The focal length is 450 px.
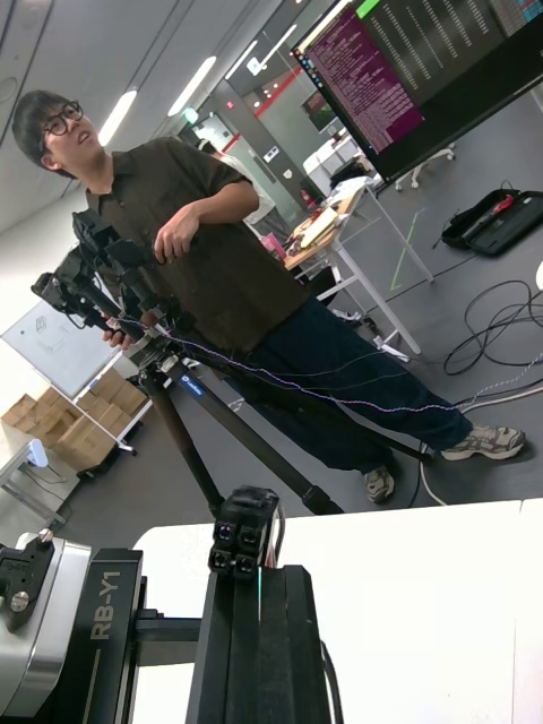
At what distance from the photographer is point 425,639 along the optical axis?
0.425 meters

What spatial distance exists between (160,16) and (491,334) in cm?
390.6

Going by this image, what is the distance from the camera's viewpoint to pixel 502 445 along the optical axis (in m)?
1.384

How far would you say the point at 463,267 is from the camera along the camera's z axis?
249.1 cm

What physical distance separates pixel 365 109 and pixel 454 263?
1236mm

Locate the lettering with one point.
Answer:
(102, 620)

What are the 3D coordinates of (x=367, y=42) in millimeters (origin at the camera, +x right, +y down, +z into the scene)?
(351, -1107, 1516)

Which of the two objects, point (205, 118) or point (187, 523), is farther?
point (205, 118)

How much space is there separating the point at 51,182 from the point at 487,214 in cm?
489.0

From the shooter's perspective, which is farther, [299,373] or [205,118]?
[205,118]

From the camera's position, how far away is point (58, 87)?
141.89 inches

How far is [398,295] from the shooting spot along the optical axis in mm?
2816

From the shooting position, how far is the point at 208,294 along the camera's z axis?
4.364ft

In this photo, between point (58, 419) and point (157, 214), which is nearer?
point (157, 214)

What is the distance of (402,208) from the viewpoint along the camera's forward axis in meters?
4.037

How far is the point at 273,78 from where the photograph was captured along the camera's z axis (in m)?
4.605

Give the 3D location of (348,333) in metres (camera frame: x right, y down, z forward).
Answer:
(0.272, -0.098, 1.449)

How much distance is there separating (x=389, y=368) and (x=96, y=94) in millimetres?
4114
